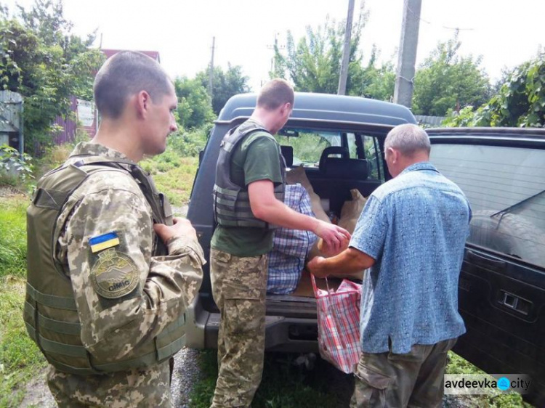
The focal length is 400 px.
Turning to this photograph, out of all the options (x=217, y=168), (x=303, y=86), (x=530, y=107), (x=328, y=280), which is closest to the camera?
(x=217, y=168)

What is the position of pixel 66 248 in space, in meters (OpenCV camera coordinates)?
(-0.55, 0.12, 1.06)

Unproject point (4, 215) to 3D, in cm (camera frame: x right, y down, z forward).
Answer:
(-340, 14, 509)

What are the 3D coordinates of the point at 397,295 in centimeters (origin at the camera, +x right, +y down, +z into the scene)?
(56, 41, 179)

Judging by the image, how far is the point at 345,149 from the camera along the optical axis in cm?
456

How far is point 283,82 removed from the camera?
7.26 feet

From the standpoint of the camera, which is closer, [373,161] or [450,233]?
[450,233]

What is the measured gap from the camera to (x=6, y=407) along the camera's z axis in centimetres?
243

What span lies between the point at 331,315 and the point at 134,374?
1.20 m

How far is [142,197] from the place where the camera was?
3.73ft

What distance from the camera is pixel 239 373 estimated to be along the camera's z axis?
221cm

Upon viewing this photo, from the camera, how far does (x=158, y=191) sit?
1405 mm

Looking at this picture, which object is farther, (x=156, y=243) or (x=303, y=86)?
(x=303, y=86)

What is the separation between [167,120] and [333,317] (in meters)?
1.40

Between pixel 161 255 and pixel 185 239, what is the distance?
92mm

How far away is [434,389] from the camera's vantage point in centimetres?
200

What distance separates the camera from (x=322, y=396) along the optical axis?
2.62 meters

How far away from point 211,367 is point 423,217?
6.46ft

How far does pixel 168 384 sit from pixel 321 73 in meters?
14.9

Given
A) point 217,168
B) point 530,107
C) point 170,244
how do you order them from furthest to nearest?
point 530,107, point 217,168, point 170,244

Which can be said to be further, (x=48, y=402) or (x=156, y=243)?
(x=48, y=402)

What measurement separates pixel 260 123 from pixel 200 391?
5.82ft

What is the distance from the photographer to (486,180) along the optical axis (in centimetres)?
228
